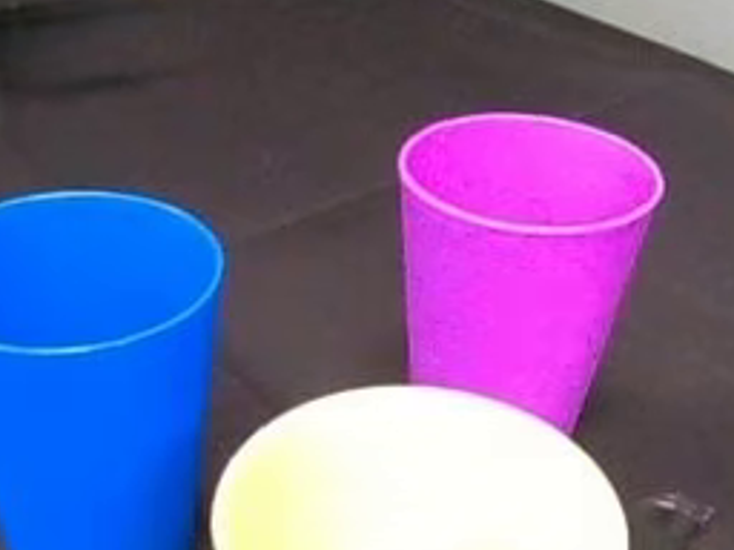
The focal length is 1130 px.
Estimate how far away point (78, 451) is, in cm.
22.3
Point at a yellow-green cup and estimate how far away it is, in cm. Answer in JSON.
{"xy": [420, 548], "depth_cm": 20.7}
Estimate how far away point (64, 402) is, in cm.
21.4
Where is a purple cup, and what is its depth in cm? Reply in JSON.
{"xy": [569, 193], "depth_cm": 30.3}
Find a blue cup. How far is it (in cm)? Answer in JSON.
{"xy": [64, 305], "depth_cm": 26.7}
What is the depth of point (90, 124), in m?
0.479
